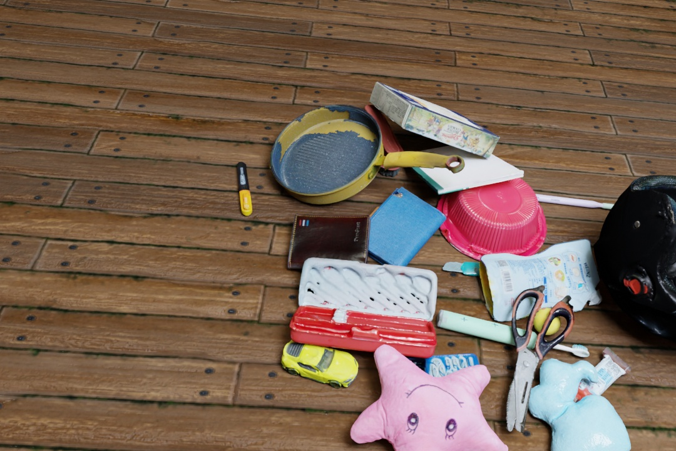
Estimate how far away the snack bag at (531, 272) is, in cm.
89.2
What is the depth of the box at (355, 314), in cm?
81.7
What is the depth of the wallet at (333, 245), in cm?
89.4
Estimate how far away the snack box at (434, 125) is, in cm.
101.7
